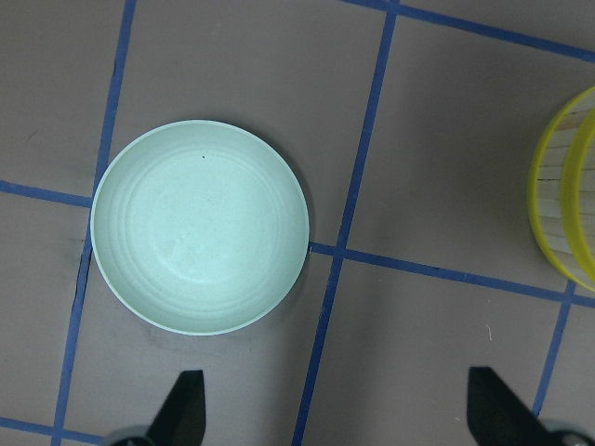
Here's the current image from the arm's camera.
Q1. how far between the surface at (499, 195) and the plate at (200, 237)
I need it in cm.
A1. 30.3 centimeters

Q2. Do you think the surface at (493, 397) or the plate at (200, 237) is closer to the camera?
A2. the surface at (493, 397)

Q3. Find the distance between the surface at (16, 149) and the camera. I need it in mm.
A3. 414 millimeters

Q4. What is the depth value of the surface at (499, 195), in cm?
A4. 43.3 centimeters

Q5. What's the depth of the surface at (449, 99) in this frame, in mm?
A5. 423 millimeters

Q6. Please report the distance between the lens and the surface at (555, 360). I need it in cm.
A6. 45.2 centimeters

